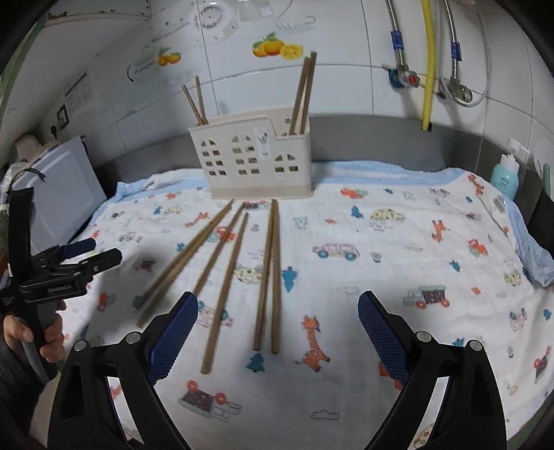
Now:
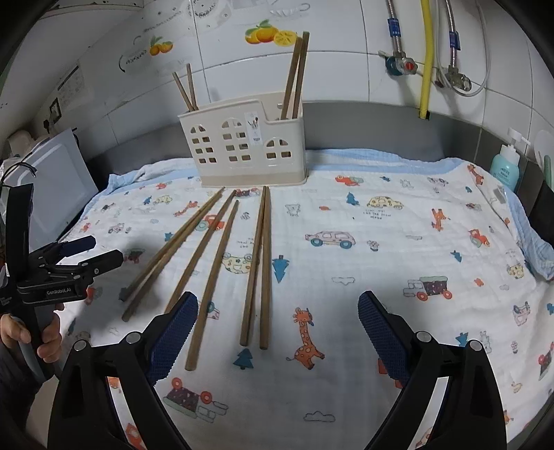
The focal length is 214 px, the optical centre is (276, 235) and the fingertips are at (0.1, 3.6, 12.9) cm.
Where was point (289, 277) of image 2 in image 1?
[298, 287]
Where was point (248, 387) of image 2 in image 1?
[260, 389]
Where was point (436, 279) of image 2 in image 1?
[434, 288]
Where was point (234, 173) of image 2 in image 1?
[244, 186]
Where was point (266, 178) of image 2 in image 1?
[275, 191]
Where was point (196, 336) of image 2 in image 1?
[211, 342]
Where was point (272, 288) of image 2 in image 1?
[282, 298]
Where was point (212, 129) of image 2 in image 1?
[222, 143]
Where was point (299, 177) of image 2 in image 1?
[306, 190]
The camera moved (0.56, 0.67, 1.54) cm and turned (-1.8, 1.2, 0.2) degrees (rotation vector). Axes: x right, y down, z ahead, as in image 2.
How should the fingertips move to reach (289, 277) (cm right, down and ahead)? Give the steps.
Same point in image 1: (298, 287)
Lens distortion: small
With the camera's turn undone = (298, 287) rotated by (1.8, -1.2, -0.2) degrees = (294, 280)
Shift in x = 294 - 289 = 5 px, too small to triangulate
Depth ≈ 20.7 cm
Right of the camera = (x - centre x) * depth / focal length = (289 - 276) * 20.7 / 214 = 1.3 cm
Down from the camera = (y - centre y) * depth / focal length = (277 - 235) * 20.7 / 214 = 4.1 cm
Offset = (right, down, depth) - fingertips = (1.3, 4.1, 20.7) - (0.1, 3.6, 12.9) = (1.2, 0.5, 7.8) cm
Between the fingers? no
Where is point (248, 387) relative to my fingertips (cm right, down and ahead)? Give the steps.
Same point in image 1: (260, 389)
Lens distortion: too large to triangulate
Depth ≈ 13.3 cm
Right of the camera ≈ -2.2 cm
Down from the camera ≈ 11.8 cm
Offset = (right, down, depth) - fingertips = (-2.2, 11.8, 13.3) - (0.1, 3.6, 12.9) = (-2.3, 8.2, 0.4) cm
Between the fingers? no
